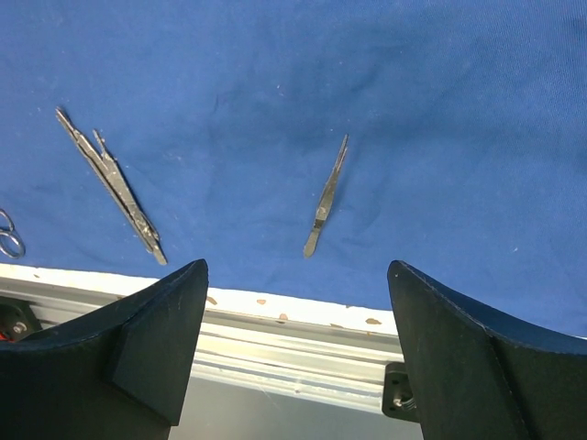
Range to the tweezers seen at <325, 205>?
(A) 0.243 m (B) 0.124 m (C) 0.032 m (D) 0.063 m
(A)

depth from camera for the blue cloth seen at <223, 103>
(A) 0.474 m (B) 0.219 m
(B)

Which way, and how far, should the hand shift sideways to be centered on the blue cloth seen at <223, 103>?
(A) left by 0.046 m (B) right by 0.046 m
(A)

Quick one: lateral offset from the jaws to the tweezers seen at <325, 205>?
Right by 0.018 m.

